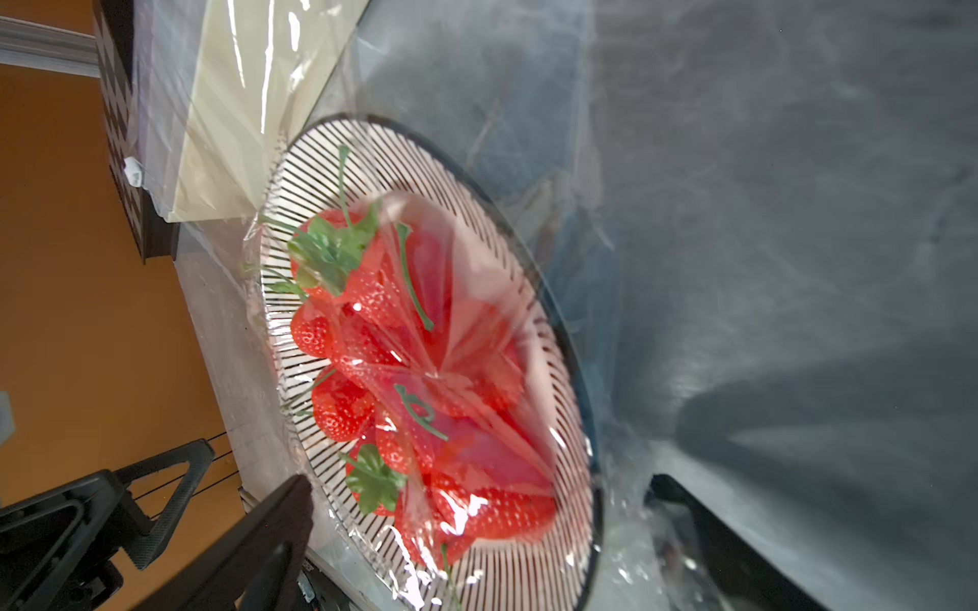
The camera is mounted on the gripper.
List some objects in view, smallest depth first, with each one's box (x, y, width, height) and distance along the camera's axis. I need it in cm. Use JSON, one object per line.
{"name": "striped oval plate", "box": [260, 116, 341, 495], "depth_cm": 10.6}
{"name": "red strawberry", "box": [435, 340, 90, 78], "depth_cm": 11.0}
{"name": "red strawberry", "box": [433, 412, 120, 84], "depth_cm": 11.1}
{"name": "red strawberry", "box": [430, 474, 127, 65], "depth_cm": 11.2}
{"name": "red strawberry", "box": [395, 213, 58, 154], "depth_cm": 11.6}
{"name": "clear plastic bag", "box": [140, 0, 480, 610], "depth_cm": 11.6}
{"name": "red strawberry", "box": [340, 238, 74, 89], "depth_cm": 12.4}
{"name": "red strawberry", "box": [375, 405, 64, 70], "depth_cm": 13.0}
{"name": "red strawberry", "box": [335, 304, 71, 84], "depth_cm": 13.2}
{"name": "red strawberry", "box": [394, 492, 80, 77], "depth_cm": 13.7}
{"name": "red strawberry", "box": [287, 203, 92, 95], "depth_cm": 13.9}
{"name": "red strawberry", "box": [290, 206, 76, 94], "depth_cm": 14.0}
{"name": "red strawberry", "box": [341, 443, 66, 71], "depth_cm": 15.7}
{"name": "cream plastic-wrapped package", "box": [134, 0, 232, 222], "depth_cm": 16.0}
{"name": "red strawberry", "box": [290, 299, 44, 59], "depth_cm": 16.5}
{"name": "red strawberry", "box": [312, 370, 65, 72], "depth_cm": 16.9}
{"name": "dark patterned box", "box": [93, 0, 86, 261], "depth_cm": 48.7}

